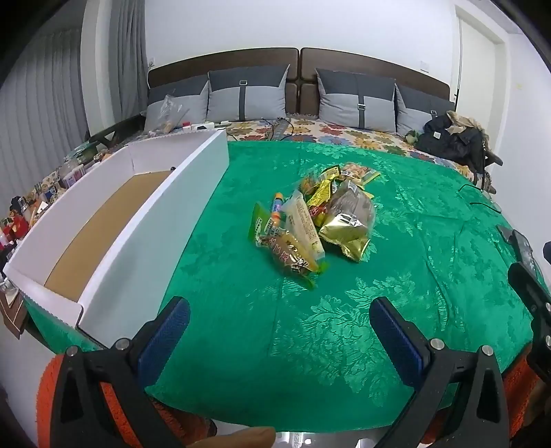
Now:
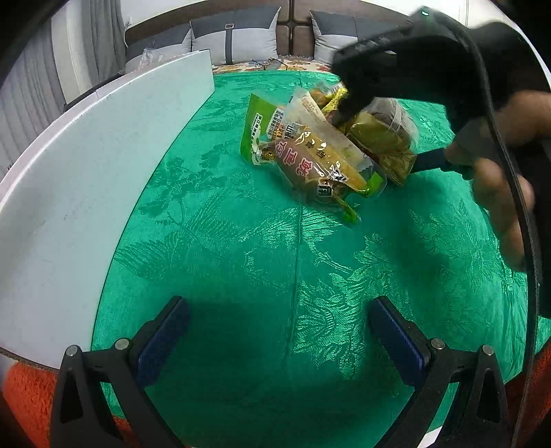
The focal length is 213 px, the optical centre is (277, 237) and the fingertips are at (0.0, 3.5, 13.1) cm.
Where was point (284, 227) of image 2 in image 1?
[272, 290]
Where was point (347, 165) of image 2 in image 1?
[309, 256]
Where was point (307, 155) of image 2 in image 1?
[286, 249]
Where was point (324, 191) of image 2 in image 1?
[294, 271]
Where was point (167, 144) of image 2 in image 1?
[196, 219]
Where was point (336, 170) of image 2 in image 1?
[302, 259]
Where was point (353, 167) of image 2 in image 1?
[313, 257]
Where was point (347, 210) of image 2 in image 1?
[308, 281]
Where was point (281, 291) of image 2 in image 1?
[265, 324]
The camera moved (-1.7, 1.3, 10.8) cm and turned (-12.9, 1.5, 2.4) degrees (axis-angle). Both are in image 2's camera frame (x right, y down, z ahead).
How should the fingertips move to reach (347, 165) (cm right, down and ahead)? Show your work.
Match in image 1: (309, 256)
Lens distortion: too large to triangulate
Estimated depth ≈ 13.1 cm
Right of the camera ≈ 4.7 cm
Down from the camera ≈ -4.8 cm
From the fingertips = (right, down, depth) - fingertips = (4.7, -4.8, 13.1) - (0.0, 3.5, 13.1) = (4.7, -8.3, 0.0) cm
Between the fingers? no
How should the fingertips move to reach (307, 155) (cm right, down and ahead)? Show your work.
Match in image 1: (286, 249)
Lens distortion: too large to triangulate
Estimated depth ≈ 13.7 cm
Right of the camera ≈ 2.0 cm
Down from the camera ≈ -5.6 cm
From the fingertips = (right, down, depth) - fingertips = (2.0, -5.6, 13.7) - (0.0, 3.5, 13.1) = (2.0, -9.1, 0.6) cm
Between the fingers? no
